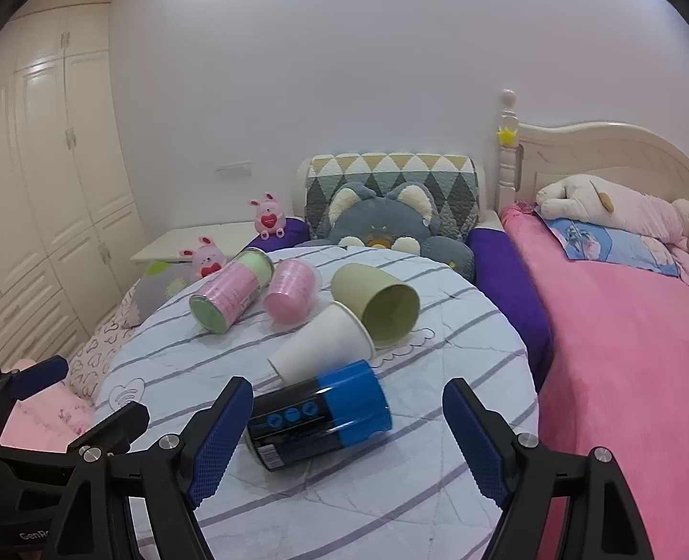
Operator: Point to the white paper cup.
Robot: column 326, row 343
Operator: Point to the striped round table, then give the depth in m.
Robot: column 353, row 505, 0.17 meters
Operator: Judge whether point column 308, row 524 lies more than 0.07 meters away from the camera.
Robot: yep
